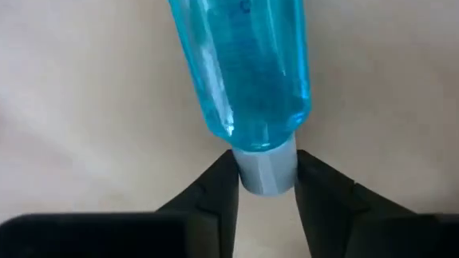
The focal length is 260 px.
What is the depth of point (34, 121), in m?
0.123
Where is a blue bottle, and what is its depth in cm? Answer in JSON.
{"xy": [243, 58], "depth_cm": 6.8}
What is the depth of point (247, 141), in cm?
7.8
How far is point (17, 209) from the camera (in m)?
0.159
